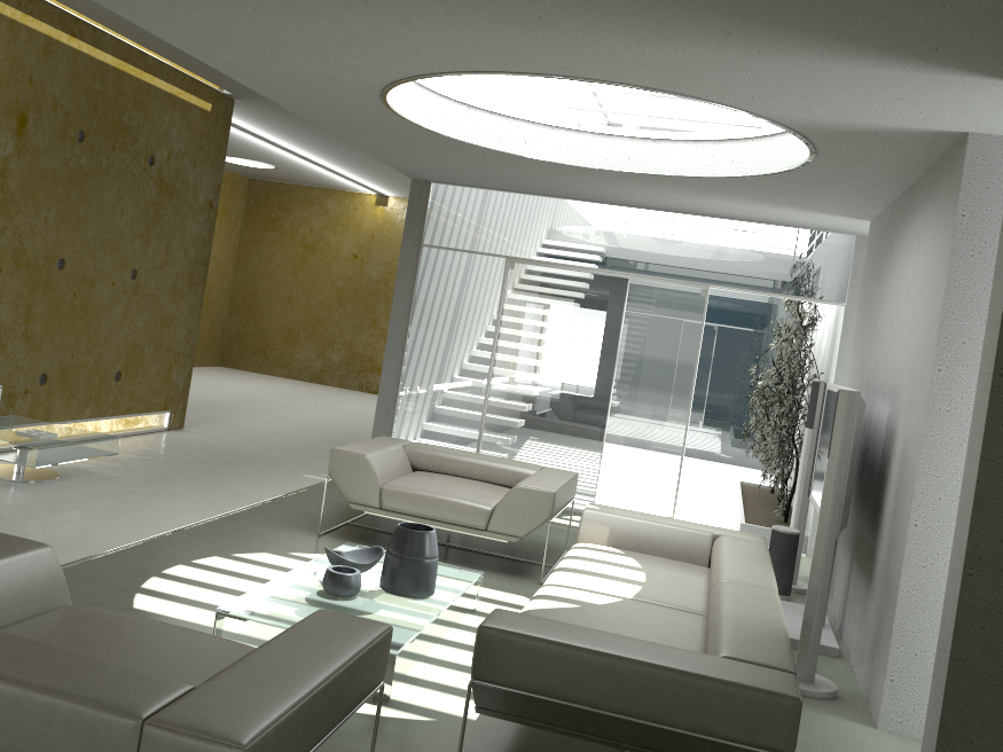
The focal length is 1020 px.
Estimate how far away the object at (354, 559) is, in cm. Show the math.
Edge pixels: (325, 553), (385, 552)
Actual span ≈ 29.5 cm
Span in pixels = √((385 − 325)² + (553 − 552)²) = 60 px
Depth = focal length × actual span ÷ span in pixels = 1020 × 29.5 ÷ 60 = 501.5 cm
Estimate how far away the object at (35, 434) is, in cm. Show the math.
Edge pixels: (12, 432), (57, 435)
Actual span ≈ 30.1 cm
Span in pixels = √((57 − 12)² + (435 − 432)²) = 45 px
Depth = focal length × actual span ÷ span in pixels = 1020 × 30.1 ÷ 45 = 682.3 cm
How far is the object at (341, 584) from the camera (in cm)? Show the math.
Edge pixels: (321, 581), (361, 581)
Actual span ≈ 18.2 cm
Span in pixels = 361 − 321 = 40 px
Depth = focal length × actual span ÷ span in pixels = 1020 × 18.2 ÷ 40 = 464.1 cm
